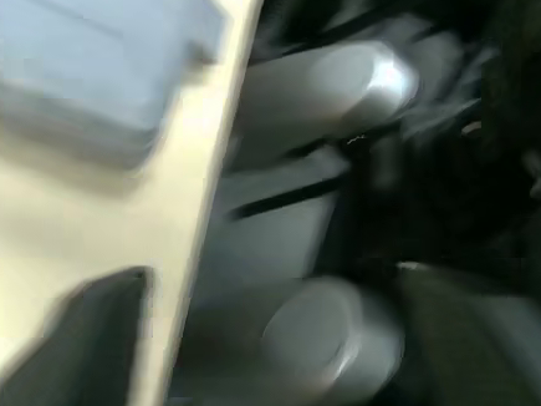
From the point at (496,346), how far is the point at (306,354)?
a) 82.8 centimetres
b) 50.2 centimetres
c) 30.4 centimetres
c) 30.4 centimetres
From the point at (484,363), how far is the point at (81,389)?
a) 5.7 centimetres
b) 10.9 centimetres
a) 5.7 centimetres
From the point at (302,329), how far is the point at (396,120)?
a) 40.1 centimetres
b) 78.9 centimetres
c) 20.4 centimetres
c) 20.4 centimetres
